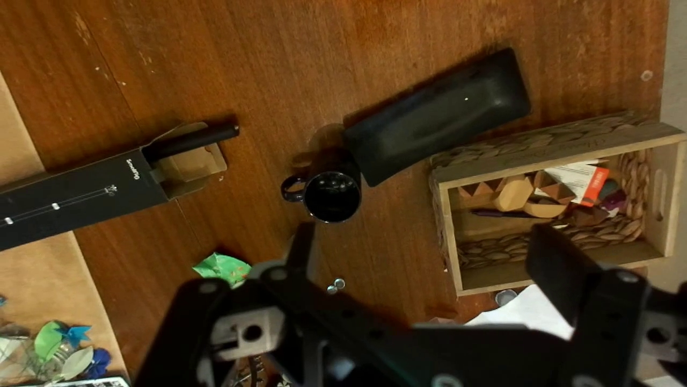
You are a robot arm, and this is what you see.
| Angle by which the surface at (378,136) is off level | 10 degrees |
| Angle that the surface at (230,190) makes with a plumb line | 90 degrees |
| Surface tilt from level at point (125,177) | 2 degrees |
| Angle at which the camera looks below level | 64 degrees |
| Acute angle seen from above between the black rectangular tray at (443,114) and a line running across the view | 29 degrees |
